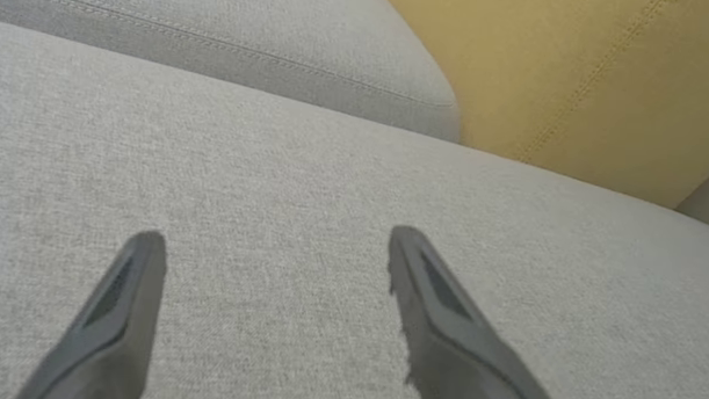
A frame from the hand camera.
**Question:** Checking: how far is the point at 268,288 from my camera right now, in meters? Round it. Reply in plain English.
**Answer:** The distance from the camera to the point at 268,288 is 0.20 meters.

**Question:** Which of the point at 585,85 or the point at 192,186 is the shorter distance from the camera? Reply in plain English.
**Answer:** The point at 585,85 and the point at 192,186 differ in depth, and the closer of them is the point at 192,186.

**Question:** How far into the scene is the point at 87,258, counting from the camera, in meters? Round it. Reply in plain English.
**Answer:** The camera is separated from the point at 87,258 by 0.17 meters.

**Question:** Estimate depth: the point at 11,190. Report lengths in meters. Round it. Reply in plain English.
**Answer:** The distance from the camera to the point at 11,190 comes out to 0.18 meters.

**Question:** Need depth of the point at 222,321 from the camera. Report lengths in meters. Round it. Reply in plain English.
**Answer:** The point at 222,321 is at a depth of 0.18 meters.

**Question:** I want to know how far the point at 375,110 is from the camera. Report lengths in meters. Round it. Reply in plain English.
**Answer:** From the viewpoint of this photo, the point at 375,110 is 0.57 meters away.

